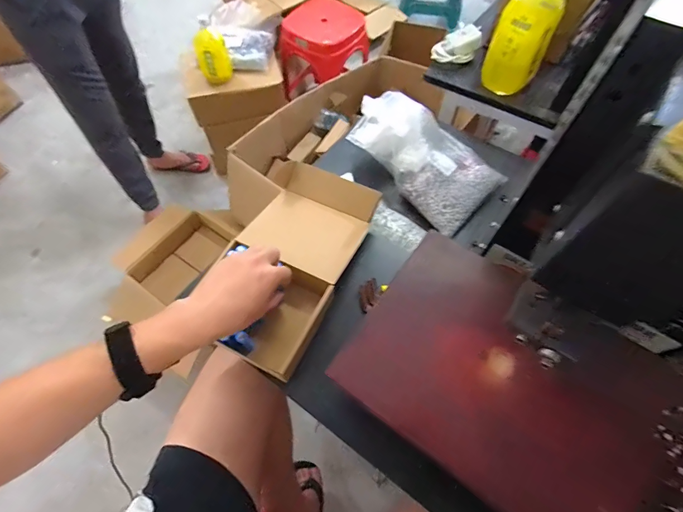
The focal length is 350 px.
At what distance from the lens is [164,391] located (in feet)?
2.998

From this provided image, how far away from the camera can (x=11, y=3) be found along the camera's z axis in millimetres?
887

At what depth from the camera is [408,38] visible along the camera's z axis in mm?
1775

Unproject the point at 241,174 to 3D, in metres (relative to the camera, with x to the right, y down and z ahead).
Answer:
(-0.325, -0.263, 1.138)

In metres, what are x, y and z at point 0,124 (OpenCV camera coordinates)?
(-1.657, -0.642, 1.708)

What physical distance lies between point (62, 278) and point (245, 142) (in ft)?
2.702

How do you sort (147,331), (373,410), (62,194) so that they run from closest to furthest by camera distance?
(147,331), (373,410), (62,194)

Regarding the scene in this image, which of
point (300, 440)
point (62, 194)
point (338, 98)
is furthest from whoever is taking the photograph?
point (62, 194)

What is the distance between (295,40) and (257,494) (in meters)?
1.522

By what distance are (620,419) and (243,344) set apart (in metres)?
0.493

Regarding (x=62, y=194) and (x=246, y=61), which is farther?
(x=62, y=194)

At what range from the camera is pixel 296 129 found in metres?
1.260

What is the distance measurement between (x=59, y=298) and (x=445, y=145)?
1.390 metres

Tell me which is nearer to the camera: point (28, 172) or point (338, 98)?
point (338, 98)

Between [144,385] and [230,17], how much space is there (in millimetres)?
1556

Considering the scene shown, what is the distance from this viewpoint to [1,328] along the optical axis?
1189 millimetres

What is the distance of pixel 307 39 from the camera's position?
57.24 inches

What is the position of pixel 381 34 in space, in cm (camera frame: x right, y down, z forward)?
(22.0, -122.5, 193.8)

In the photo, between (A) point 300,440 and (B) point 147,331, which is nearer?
(B) point 147,331

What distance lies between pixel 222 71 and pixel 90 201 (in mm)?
820

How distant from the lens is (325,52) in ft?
4.608

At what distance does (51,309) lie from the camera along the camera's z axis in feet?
4.081

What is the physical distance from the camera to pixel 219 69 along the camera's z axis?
4.232 ft
